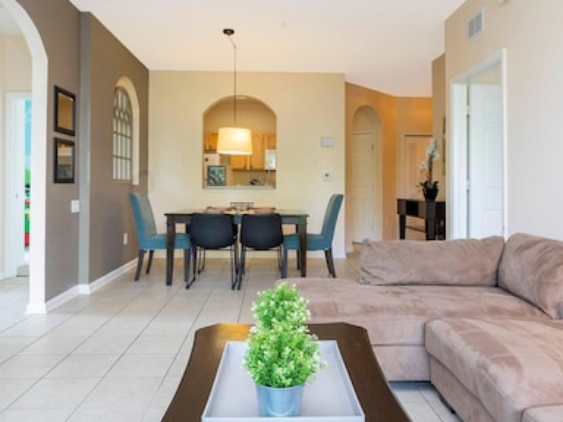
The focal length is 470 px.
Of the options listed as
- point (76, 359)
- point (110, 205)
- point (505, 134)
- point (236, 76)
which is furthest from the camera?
point (236, 76)

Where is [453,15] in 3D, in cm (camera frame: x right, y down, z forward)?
(164, -187, 437)

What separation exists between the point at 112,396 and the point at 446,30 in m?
4.32

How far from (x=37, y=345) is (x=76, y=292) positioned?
56.6 inches

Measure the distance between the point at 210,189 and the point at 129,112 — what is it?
1.53 meters

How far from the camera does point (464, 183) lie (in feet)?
14.4

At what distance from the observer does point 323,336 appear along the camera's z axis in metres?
1.95

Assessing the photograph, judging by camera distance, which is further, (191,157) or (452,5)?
(191,157)

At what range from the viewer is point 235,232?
5118mm

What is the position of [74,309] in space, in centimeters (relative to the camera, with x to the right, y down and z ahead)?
(-174, 82, 400)

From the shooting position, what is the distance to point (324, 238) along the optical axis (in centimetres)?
528

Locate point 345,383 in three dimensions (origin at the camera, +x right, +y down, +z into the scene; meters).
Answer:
(0.19, 0.52, 1.46)

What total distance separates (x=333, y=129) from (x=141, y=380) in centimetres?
483

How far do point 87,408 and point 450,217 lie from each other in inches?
134

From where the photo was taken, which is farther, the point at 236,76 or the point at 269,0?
the point at 236,76

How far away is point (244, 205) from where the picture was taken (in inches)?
238

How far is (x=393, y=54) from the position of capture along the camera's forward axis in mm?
5786

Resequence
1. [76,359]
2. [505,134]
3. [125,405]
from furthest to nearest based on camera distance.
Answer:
[505,134]
[76,359]
[125,405]

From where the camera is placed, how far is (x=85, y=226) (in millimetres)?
4530

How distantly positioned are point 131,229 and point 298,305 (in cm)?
502

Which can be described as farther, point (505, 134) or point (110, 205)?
point (110, 205)

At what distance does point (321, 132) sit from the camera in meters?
6.68

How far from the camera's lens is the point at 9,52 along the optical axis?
5.17 meters
